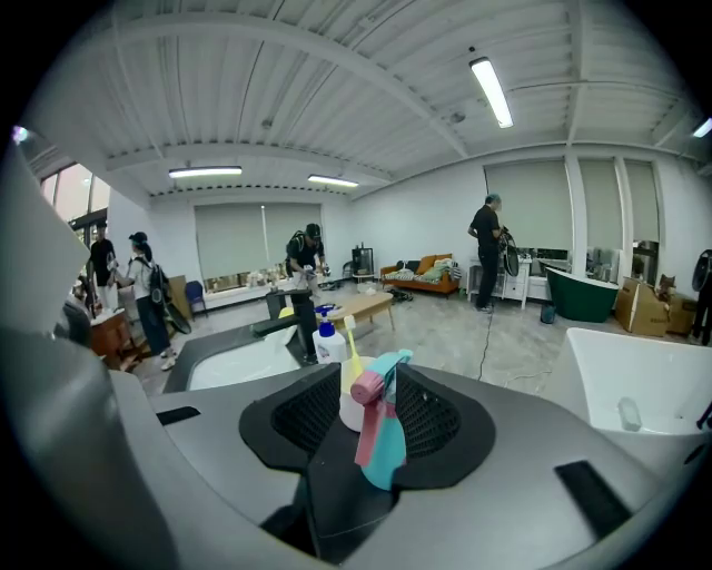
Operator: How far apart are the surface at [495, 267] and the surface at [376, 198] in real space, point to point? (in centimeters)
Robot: Close to 365.2 cm.
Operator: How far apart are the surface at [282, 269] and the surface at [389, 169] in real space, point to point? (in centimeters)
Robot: Close to 378.4 cm.
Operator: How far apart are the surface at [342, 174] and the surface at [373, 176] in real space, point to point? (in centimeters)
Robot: Close to 75.9 cm.
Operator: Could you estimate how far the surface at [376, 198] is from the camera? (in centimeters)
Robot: Roughly 446.5 cm.
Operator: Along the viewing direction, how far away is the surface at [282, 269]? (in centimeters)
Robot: Approximately 437.9 cm.
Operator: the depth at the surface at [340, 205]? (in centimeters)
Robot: I'd estimate 507.7 cm.
